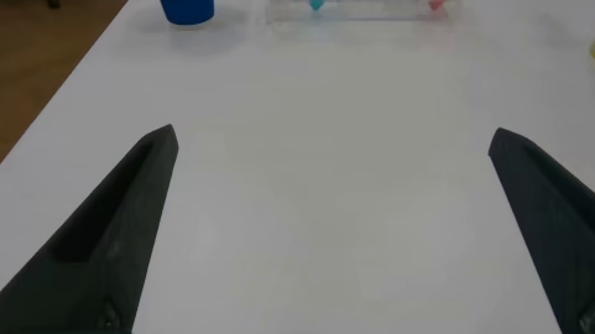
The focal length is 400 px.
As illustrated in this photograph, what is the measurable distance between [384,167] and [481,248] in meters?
0.09

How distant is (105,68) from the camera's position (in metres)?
0.42

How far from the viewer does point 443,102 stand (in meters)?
0.37

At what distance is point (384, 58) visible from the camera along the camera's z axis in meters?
0.43

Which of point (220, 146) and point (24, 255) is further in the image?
point (220, 146)

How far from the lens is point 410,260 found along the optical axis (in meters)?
0.26

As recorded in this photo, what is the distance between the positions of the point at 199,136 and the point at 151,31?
0.21m

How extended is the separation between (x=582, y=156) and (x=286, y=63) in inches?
11.16

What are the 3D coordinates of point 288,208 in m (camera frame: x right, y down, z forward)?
(-0.006, 0.029, 0.287)

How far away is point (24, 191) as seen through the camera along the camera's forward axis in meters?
0.30

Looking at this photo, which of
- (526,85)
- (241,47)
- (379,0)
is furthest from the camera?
(379,0)

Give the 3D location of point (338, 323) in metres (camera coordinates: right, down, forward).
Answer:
(0.023, 0.089, 0.230)

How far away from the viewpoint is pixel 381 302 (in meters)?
0.24

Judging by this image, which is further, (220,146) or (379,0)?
(379,0)

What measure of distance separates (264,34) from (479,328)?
37.7 cm

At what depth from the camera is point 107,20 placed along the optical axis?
2.13 metres

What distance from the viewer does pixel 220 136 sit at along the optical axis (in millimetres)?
342

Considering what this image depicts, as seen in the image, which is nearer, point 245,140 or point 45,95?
point 245,140

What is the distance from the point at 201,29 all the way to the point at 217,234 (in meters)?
0.30

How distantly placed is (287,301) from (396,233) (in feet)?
0.28

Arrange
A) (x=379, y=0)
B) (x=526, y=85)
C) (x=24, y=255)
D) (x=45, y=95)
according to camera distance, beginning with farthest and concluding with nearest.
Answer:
1. (x=45, y=95)
2. (x=379, y=0)
3. (x=526, y=85)
4. (x=24, y=255)

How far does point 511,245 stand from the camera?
263 mm

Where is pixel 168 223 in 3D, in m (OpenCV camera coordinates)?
(-0.089, 0.039, 0.280)
